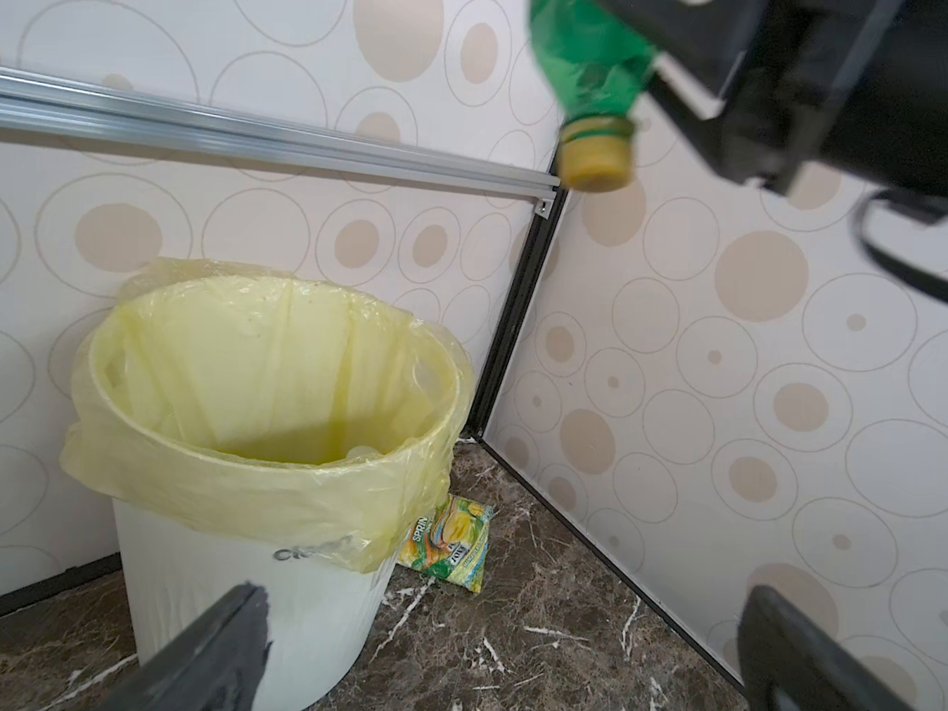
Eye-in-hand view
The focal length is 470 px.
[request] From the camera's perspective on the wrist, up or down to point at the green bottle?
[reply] Up
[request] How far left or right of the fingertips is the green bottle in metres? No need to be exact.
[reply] Right: 0.04 meters
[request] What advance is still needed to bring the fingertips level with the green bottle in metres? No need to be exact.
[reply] 0.14 meters
